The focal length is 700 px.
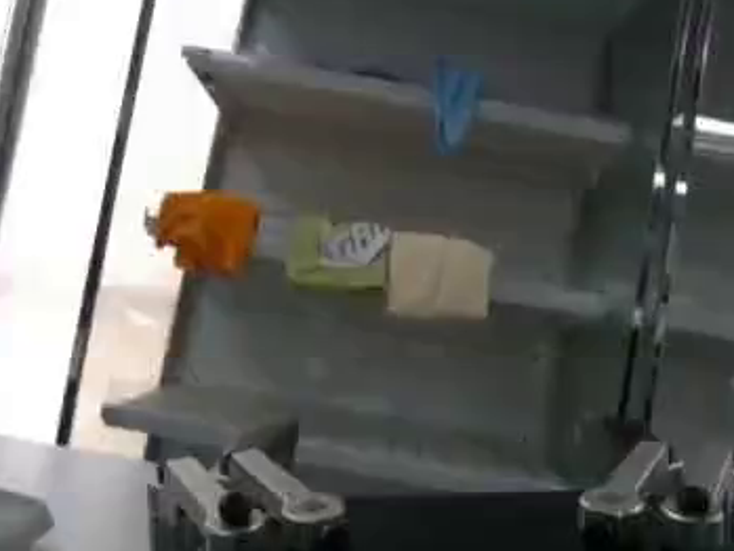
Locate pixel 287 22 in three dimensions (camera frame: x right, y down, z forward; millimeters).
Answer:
(-197, -633, 1775)

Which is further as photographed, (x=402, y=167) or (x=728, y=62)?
(x=402, y=167)

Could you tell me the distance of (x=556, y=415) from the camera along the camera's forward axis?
5.262ft

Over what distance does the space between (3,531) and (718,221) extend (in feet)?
3.841

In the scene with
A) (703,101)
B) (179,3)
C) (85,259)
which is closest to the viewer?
(703,101)

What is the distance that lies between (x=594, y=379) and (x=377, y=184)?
711mm

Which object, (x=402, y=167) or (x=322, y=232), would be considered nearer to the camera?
(x=322, y=232)

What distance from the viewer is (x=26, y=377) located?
1989 millimetres

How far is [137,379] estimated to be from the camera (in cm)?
153.3

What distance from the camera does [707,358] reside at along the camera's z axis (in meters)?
1.214

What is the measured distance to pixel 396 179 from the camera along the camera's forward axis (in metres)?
1.716

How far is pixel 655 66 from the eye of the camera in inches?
49.91

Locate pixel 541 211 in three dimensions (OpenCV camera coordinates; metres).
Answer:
(0.428, -0.156, 1.677)

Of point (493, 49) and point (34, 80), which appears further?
point (34, 80)

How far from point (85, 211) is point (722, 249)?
5.343 ft

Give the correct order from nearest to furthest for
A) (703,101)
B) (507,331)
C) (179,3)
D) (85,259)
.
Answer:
(703,101) → (179,3) → (507,331) → (85,259)

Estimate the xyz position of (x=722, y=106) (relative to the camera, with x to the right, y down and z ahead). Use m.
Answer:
(0.638, -0.304, 1.203)

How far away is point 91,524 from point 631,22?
4.652ft

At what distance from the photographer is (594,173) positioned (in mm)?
1530

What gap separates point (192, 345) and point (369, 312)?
17.10 inches

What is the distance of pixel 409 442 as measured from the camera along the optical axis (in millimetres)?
1417

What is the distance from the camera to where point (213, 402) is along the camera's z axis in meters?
1.481

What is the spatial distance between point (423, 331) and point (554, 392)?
1.117ft
